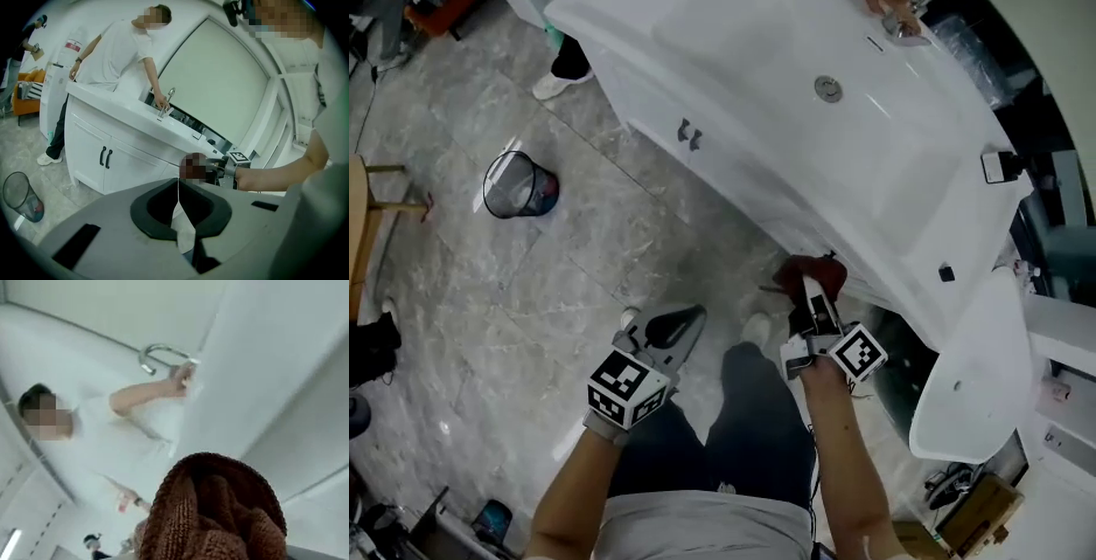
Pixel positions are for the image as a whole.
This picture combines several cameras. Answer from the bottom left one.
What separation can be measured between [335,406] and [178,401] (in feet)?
2.38

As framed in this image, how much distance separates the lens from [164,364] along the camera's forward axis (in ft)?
3.11

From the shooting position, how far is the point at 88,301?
0.90m

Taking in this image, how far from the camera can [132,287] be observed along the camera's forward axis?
2.461 ft

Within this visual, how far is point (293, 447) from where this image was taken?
127mm

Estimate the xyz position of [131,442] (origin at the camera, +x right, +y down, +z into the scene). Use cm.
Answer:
(-22.5, 11.1, 98.2)

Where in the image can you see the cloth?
(212, 551)

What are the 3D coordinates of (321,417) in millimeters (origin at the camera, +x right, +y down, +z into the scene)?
(97, -5, 103)

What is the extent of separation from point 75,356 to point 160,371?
0.44m

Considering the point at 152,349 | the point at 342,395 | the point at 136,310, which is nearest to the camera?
the point at 342,395

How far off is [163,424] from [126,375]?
0.29 meters

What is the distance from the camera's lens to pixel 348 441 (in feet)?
0.33

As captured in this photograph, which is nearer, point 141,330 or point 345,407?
point 345,407

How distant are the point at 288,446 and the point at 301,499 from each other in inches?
3.27

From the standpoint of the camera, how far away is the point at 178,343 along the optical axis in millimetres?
818

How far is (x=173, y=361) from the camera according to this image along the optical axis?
0.90m

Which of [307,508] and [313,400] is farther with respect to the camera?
[307,508]

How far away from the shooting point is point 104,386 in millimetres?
963
